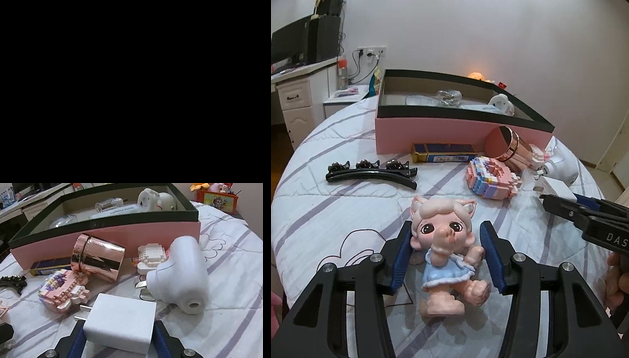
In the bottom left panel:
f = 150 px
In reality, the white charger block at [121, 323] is 41 millimeters wide.
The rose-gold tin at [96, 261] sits 153 millimeters from the camera.
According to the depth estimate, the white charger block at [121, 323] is 107 millimeters from the camera.
